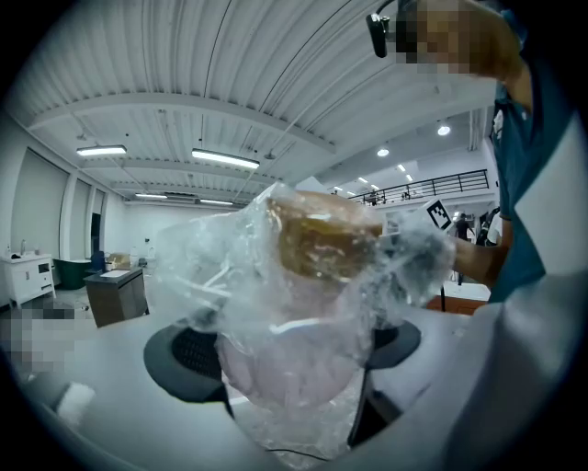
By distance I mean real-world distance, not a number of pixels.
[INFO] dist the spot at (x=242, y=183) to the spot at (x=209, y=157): 2.21 m
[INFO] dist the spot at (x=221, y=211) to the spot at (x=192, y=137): 4.38 m
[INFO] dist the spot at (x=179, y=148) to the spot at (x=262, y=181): 2.16 m
